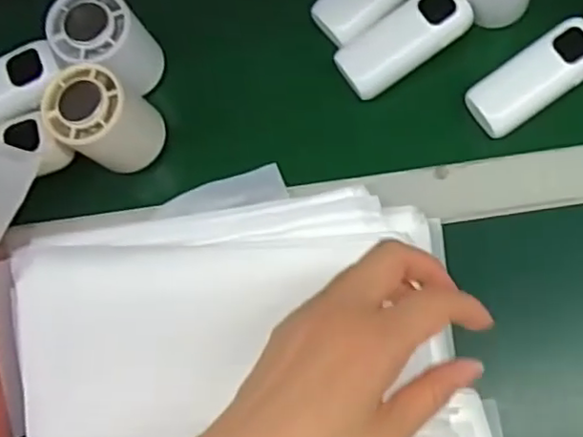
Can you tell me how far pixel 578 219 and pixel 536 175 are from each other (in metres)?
0.043

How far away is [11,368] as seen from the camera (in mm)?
417

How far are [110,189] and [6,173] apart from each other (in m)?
0.117

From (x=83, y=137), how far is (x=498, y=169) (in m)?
0.273

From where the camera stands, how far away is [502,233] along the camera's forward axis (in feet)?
1.360

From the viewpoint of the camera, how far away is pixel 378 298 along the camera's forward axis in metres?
0.269

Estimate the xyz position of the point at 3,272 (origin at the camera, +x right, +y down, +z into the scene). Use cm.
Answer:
(-17.5, 3.7, 43.2)

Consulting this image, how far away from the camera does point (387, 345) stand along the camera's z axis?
0.800 ft

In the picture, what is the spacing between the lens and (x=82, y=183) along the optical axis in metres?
0.473

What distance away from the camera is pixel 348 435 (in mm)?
236

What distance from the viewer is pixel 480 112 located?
1.363 ft

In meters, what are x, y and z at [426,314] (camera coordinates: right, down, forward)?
(0.059, 0.042, 0.259)

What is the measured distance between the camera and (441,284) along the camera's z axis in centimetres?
29.0

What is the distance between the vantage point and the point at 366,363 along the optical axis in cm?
23.9

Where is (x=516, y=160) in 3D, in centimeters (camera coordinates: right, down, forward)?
(16.2, -4.1, 42.7)
